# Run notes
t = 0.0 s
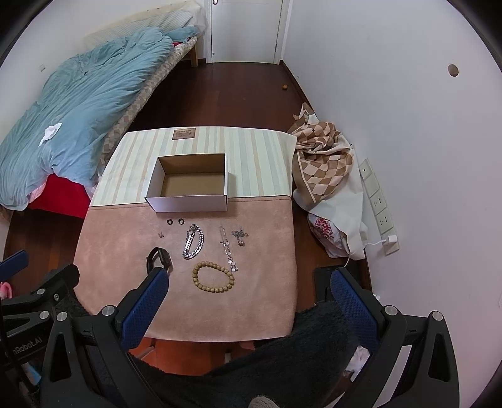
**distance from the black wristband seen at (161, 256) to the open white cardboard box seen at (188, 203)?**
It comes to 0.128 m.

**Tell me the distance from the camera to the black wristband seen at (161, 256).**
That's 0.368 m.

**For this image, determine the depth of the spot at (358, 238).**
Roughly 0.703 m.

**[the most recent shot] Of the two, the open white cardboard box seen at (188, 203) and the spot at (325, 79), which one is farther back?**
The spot at (325, 79) is the more distant one.

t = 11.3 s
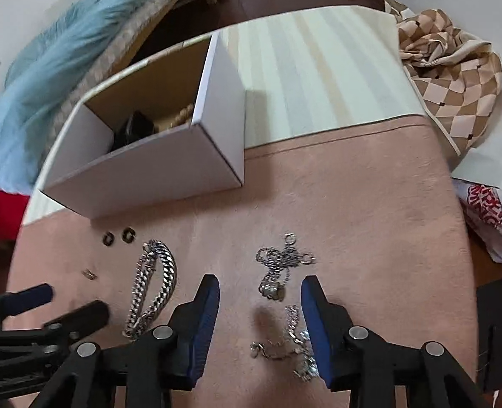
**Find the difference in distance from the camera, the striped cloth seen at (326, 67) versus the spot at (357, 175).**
by 0.061 m

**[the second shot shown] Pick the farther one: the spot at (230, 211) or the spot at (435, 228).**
That's the spot at (230, 211).

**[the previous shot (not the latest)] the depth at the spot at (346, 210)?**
Roughly 0.769 m.

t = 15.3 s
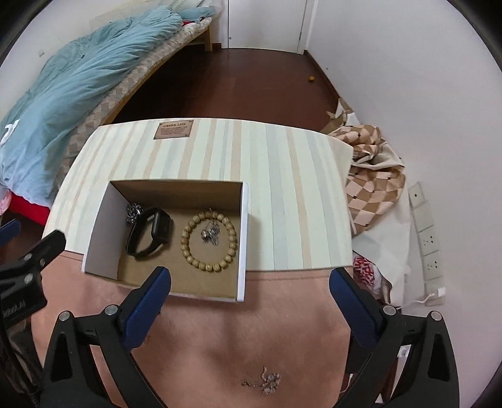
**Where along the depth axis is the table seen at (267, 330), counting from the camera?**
0.196 m.

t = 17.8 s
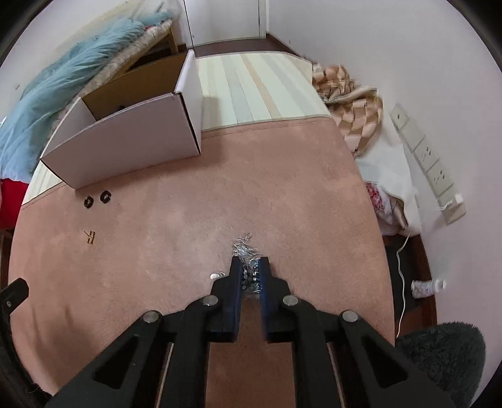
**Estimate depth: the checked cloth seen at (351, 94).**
I'd estimate 0.519 m.

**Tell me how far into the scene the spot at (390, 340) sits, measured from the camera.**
It's 0.098 m away.

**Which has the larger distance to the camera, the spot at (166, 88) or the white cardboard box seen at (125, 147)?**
The more distant is the spot at (166, 88).

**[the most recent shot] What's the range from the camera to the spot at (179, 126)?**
It's roughly 0.139 m from the lens.

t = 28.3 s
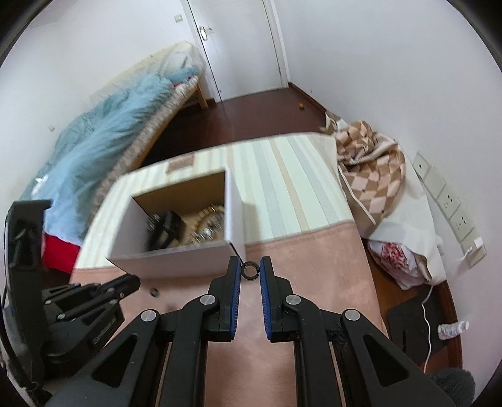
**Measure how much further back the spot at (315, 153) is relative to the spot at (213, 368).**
Depth difference is 0.190 m.

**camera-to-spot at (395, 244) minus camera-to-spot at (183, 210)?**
Roughly 0.139 m.

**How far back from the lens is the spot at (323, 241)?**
Depth: 0.236 m.

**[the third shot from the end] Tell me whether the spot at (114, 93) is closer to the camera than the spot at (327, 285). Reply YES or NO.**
NO

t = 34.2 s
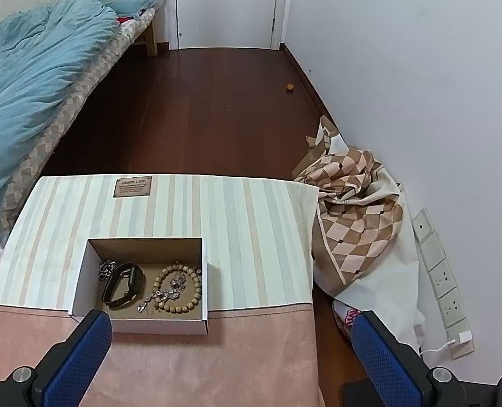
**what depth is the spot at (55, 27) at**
I'd say 1.101 m.

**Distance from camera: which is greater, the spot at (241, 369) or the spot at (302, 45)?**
The more distant is the spot at (302, 45).

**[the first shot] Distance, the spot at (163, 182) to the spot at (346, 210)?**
That's roughly 0.716 m.

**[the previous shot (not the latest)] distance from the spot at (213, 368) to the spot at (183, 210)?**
0.241 m or so.

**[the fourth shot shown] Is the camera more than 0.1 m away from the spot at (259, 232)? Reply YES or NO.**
YES

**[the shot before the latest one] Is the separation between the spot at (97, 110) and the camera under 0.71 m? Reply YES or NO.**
NO

